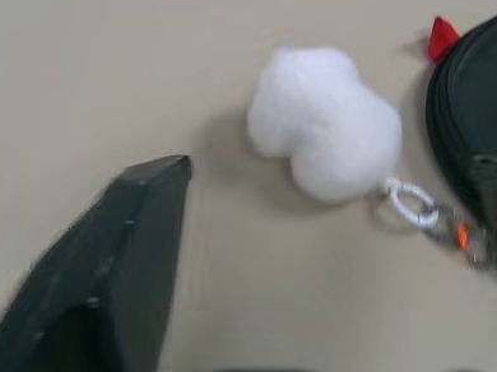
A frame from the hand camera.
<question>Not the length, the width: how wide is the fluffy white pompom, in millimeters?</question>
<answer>43 millimetres</answer>
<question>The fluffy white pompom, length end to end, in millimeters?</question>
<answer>65 millimetres</answer>
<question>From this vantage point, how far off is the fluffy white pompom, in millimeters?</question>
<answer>191 millimetres</answer>
